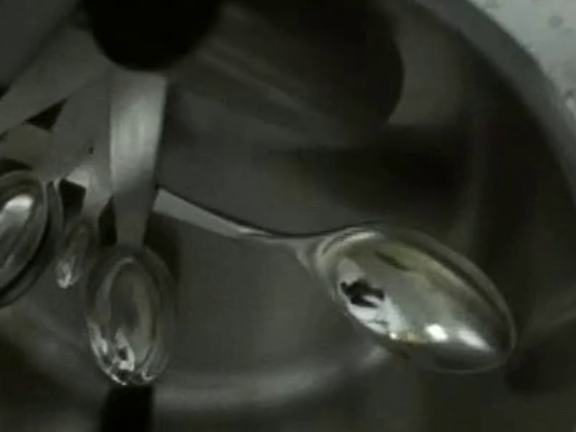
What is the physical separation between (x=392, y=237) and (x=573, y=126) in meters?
0.077

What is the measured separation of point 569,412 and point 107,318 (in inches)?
5.10

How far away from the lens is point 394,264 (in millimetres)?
253

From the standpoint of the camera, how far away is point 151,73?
25.5 centimetres

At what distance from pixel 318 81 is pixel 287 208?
3.6 cm

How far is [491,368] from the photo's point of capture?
24.6cm

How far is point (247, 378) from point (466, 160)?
0.104 meters

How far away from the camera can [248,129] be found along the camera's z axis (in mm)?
282

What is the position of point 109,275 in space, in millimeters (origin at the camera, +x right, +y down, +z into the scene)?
(-48, 16, 279)

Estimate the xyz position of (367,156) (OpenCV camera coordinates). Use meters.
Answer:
(0.020, -0.015, 0.273)

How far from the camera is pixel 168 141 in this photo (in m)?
0.280

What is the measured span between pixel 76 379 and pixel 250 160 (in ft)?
0.271

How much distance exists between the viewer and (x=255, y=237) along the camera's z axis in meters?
0.277

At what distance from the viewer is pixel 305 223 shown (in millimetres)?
280

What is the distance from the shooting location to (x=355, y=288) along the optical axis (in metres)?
0.258

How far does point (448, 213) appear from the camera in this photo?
261 mm

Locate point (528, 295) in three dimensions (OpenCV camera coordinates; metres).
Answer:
(0.052, 0.018, 0.233)

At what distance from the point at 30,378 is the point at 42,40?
9.7 centimetres
